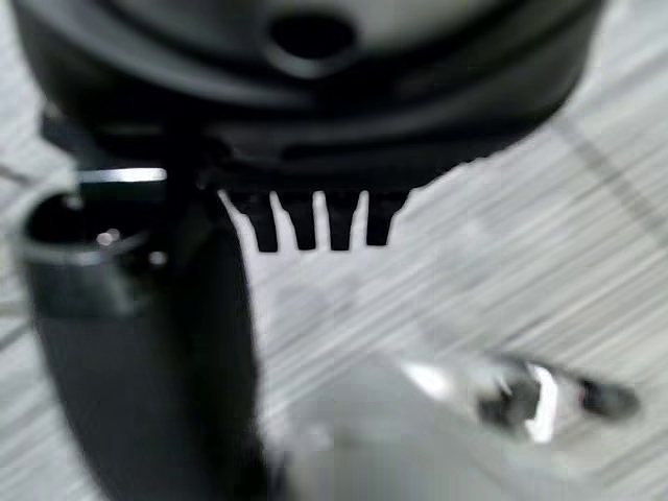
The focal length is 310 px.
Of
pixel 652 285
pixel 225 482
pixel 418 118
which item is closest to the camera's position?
pixel 418 118

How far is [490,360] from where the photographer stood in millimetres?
557

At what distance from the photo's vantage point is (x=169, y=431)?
0.07 meters

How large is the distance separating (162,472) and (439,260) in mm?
585

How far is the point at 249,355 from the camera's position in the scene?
9.6cm

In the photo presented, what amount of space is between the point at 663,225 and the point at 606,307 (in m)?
0.17

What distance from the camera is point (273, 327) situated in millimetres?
653

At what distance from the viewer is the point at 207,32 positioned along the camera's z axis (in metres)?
0.04

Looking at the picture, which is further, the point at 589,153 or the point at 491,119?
the point at 589,153

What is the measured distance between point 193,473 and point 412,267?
569mm

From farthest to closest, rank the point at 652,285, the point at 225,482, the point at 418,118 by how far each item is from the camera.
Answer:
the point at 652,285 > the point at 225,482 > the point at 418,118

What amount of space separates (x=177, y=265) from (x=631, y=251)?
0.72 m

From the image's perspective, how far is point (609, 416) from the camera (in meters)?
0.51

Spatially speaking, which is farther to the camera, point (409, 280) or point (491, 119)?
point (409, 280)

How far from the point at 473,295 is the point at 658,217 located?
33.4 cm

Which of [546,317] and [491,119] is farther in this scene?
[546,317]

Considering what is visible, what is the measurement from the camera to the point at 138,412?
6.5 cm

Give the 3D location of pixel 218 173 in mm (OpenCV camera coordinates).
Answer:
(-26, -19, 70)

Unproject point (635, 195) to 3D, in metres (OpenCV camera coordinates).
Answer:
(0.526, -0.114, 0.546)

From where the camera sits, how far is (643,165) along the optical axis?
1.806 ft

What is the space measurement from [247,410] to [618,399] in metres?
0.67

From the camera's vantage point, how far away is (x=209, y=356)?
0.07 metres

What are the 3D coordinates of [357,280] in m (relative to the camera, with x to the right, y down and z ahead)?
(0.048, 0.038, 0.631)
